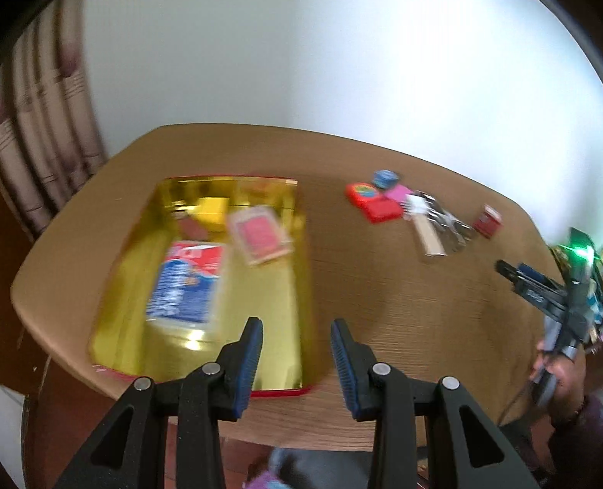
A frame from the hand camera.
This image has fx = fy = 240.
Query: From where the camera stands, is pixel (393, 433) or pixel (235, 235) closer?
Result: pixel (393, 433)
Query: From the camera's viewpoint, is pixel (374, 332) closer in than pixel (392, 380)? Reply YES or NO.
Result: NO
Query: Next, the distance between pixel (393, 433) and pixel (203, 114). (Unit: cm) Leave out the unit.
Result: 68.1
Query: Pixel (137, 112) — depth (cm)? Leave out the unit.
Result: 50.3
